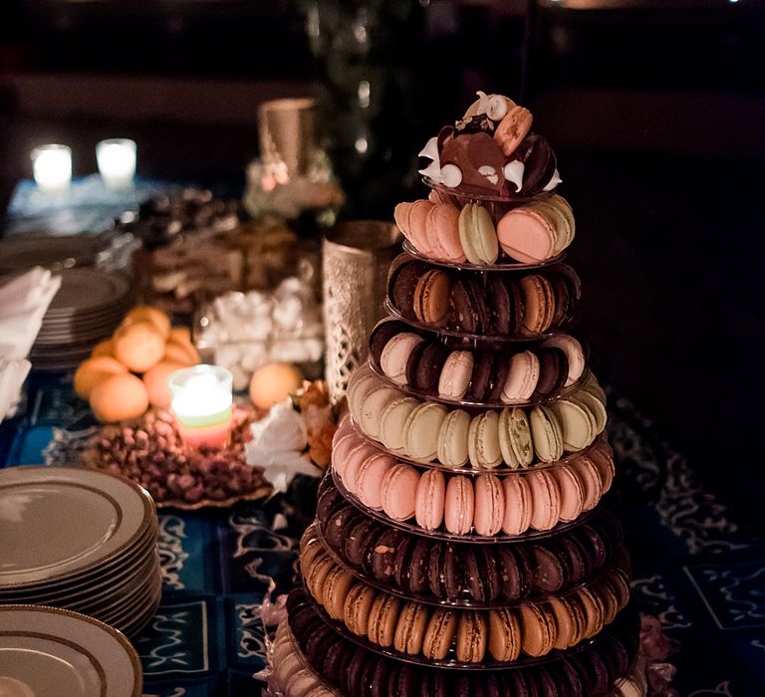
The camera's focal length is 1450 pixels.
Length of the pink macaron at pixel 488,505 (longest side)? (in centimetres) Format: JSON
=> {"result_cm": 4.4}
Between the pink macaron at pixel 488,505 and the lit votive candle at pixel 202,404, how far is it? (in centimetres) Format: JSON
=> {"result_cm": 45.3}
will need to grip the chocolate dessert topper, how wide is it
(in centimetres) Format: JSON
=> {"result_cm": 9.4}
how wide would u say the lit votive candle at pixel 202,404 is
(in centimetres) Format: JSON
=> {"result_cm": 6.0}
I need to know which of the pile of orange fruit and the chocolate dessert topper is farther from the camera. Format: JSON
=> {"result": "pile of orange fruit"}
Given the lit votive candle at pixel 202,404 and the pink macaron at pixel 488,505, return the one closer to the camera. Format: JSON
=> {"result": "pink macaron"}
